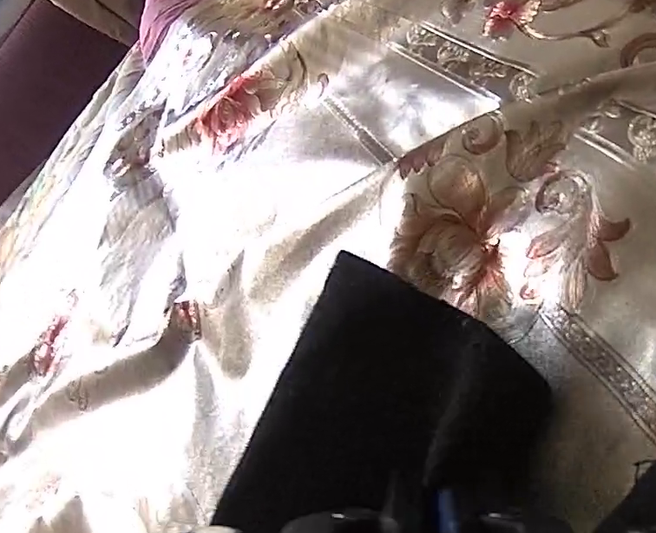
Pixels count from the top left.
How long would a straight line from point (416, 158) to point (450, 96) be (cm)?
roughly 4cm
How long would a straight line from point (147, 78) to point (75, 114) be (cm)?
roughly 147cm
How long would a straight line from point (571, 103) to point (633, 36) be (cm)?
roughly 3cm
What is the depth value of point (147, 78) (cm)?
roughly 65cm
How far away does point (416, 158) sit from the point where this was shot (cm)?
roughly 22cm
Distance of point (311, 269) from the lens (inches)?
roughly 10in
